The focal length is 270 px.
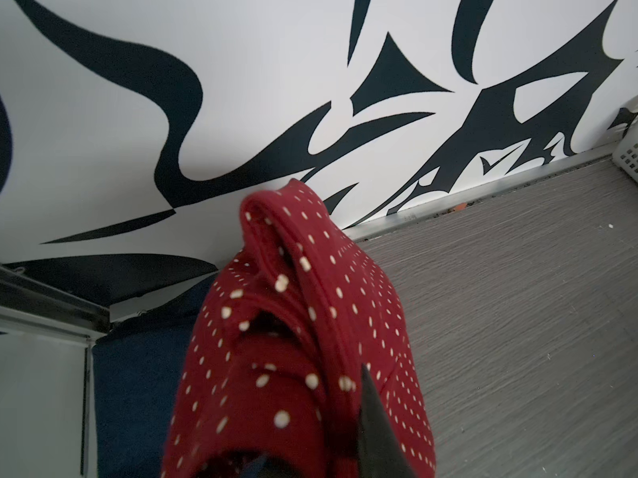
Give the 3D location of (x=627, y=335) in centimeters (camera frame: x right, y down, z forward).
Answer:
(41.5, 12.2, 34.2)

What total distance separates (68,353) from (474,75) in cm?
52.6

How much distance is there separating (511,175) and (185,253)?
0.545 meters

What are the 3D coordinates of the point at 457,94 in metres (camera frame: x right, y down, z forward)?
(0.147, -0.143, 0.271)

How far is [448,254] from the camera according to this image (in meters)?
0.384

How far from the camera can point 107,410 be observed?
9.86 inches

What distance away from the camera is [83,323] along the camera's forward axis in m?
0.322

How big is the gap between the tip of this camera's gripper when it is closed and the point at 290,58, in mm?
190

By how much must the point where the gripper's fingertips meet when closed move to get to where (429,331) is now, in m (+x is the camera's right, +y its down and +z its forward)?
(0.137, 0.061, 0.241)

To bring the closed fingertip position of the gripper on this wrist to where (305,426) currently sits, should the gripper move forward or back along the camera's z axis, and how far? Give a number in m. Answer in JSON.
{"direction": "back", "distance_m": 0.027}

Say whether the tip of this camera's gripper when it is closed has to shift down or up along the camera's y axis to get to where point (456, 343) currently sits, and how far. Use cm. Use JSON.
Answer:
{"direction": "down", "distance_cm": 7.5}

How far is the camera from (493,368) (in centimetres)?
32.0

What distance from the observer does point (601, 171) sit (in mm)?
466

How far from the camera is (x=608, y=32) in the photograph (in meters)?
0.271

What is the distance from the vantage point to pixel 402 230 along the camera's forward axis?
1.303 feet

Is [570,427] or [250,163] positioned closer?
[250,163]

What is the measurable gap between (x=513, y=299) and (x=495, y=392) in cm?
12.0

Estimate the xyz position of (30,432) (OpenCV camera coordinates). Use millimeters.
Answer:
(-260, 163, 263)

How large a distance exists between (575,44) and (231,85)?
364 mm

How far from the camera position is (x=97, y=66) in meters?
0.152

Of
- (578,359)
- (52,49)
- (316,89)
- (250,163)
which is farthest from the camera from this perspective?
(578,359)

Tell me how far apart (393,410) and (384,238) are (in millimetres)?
285

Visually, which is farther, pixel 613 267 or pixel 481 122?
pixel 613 267

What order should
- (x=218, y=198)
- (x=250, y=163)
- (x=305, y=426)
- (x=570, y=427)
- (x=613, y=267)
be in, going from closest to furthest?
(x=305, y=426) < (x=250, y=163) < (x=218, y=198) < (x=570, y=427) < (x=613, y=267)

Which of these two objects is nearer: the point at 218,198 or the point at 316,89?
the point at 316,89

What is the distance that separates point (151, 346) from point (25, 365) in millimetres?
117

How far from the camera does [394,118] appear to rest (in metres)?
0.269
